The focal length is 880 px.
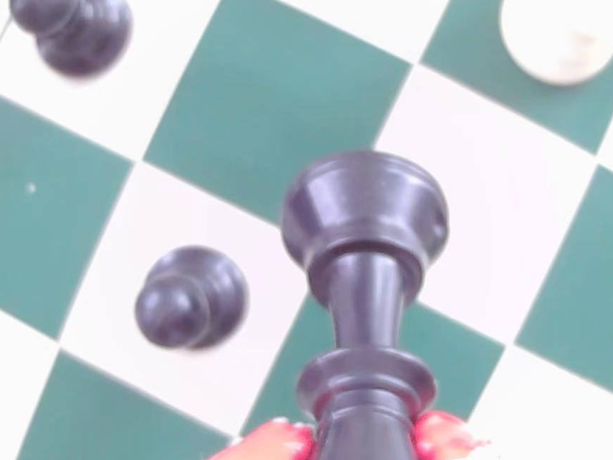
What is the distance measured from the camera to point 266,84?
14.9 cm

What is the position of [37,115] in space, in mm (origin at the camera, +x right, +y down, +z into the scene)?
(-49, -21, 151)

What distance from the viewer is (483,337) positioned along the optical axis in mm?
150

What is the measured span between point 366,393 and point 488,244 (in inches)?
2.19

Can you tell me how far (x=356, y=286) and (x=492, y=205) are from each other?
0.142ft

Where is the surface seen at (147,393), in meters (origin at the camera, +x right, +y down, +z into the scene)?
(-0.029, 0.029, 0.153)

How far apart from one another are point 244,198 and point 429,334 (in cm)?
4.0

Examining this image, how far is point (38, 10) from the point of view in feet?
0.40

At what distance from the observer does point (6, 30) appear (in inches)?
5.93

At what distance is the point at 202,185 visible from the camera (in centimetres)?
15.1

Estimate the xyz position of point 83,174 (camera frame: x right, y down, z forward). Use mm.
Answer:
(-40, -10, 151)

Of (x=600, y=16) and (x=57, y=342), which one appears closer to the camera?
(x=600, y=16)

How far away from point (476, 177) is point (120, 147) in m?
0.06

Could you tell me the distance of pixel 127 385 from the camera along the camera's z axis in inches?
6.04

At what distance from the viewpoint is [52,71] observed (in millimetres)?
151

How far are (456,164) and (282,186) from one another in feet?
0.10

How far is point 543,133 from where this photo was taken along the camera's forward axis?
0.15m

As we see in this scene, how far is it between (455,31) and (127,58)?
0.188 feet

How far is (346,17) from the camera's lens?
5.82 inches
